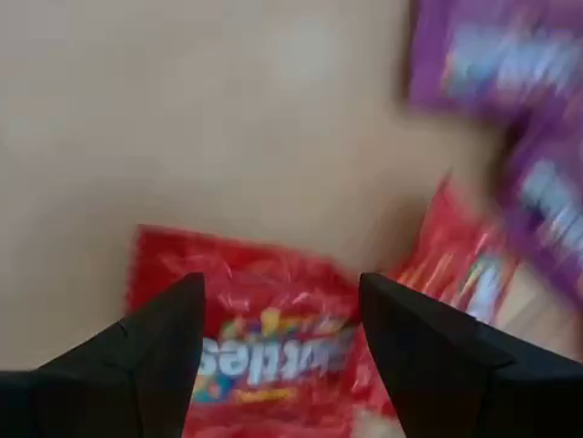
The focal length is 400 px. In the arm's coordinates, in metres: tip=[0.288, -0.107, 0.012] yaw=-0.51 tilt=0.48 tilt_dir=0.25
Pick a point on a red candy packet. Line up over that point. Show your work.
Red candy packet: at (254, 335)
Spot straight below the gripper: (266, 286)
Gap right in the image ≈ -0.003 m
Gap up in the image ≈ -0.015 m
Image right, in the arm's axes = (cos(yaw), sin(yaw)) = (cos(-0.51), sin(-0.51)) = (0.873, -0.488)
Image up, in the arm's axes = (-sin(yaw), cos(yaw)) = (0.488, 0.873)
Move = gap right × image right + gap up × image up = -0.003 × (0.873, -0.488) + (-0.015) × (0.488, 0.873) = (-0.010, -0.012) m
Goal = tip + move = (0.288, -0.107) + (-0.010, -0.012) = (0.278, -0.119) m
Distance to move = √((-0.010)² + (-0.012)²) = 0.016 m
Already lined up (within 0.02 m)? 0.016 < 0.02, so yes
